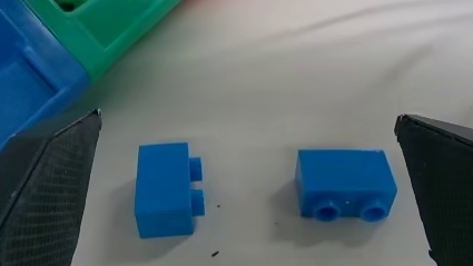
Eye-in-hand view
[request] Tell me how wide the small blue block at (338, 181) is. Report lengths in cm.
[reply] I'd estimate 2.4 centimetres.
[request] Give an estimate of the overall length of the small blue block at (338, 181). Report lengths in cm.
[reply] Around 3.3 centimetres, longest side.
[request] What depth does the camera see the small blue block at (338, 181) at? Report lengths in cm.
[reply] It's roughly 15.0 centimetres from the lens.
